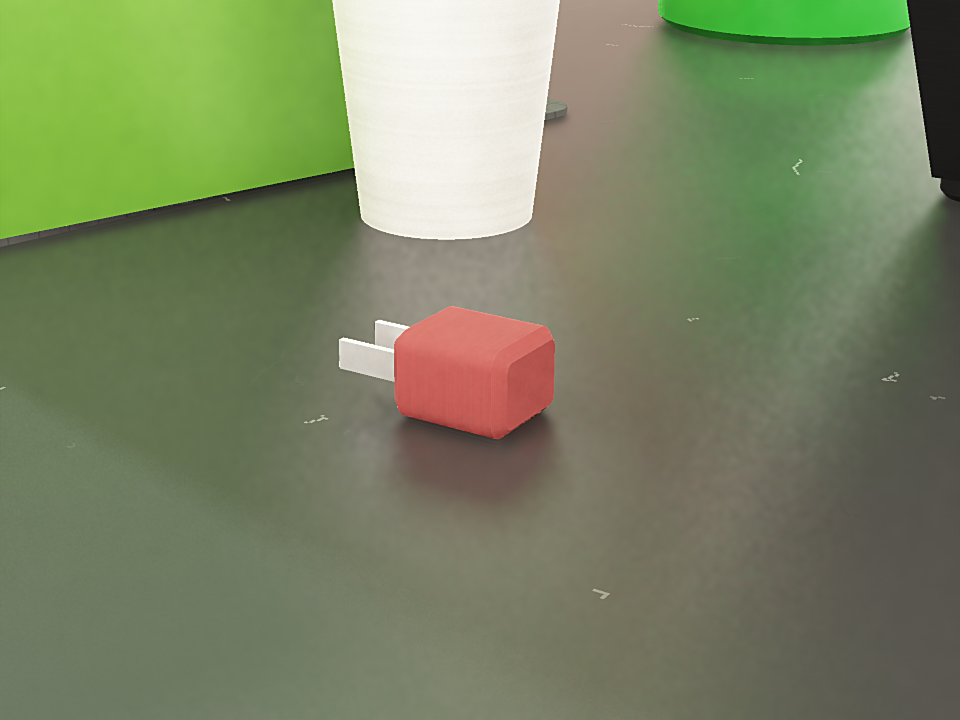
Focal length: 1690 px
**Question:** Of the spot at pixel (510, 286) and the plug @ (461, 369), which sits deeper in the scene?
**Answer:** the spot at pixel (510, 286)

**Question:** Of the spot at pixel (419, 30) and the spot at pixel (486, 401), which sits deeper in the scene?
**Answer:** the spot at pixel (419, 30)

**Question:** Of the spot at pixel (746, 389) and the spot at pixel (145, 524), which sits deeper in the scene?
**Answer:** the spot at pixel (746, 389)

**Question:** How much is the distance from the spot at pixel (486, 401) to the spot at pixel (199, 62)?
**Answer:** 18.7 centimeters

